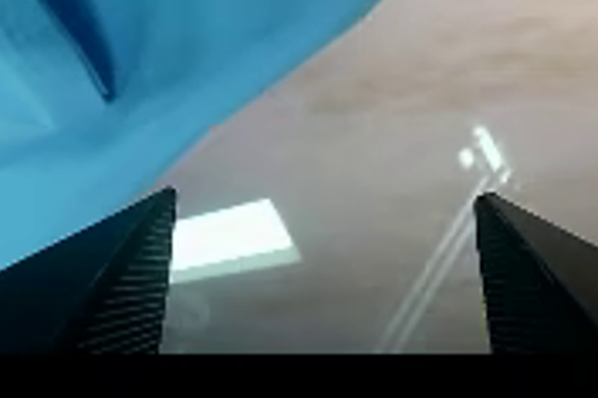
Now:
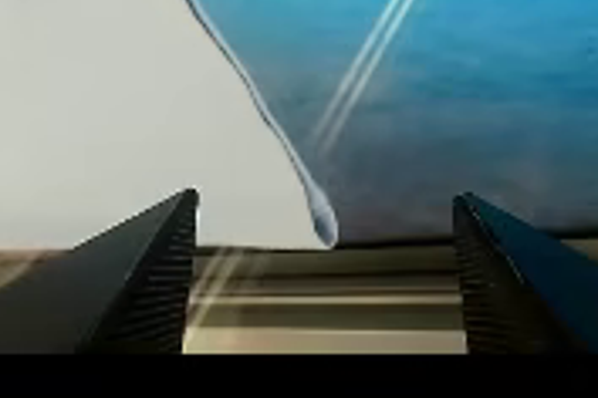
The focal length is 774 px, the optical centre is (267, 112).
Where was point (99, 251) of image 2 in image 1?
on the gripper
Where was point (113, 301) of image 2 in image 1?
on the gripper
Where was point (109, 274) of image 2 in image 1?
on the gripper
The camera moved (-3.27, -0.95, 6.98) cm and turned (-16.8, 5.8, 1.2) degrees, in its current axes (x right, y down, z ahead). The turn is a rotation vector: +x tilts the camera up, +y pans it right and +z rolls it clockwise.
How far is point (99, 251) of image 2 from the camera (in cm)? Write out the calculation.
Match in image 1: it moves with the camera, so can't triangulate
Depth ≈ 13.9 cm
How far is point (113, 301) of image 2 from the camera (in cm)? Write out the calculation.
Match in image 1: it moves with the camera, so can't triangulate
Depth ≈ 12.5 cm
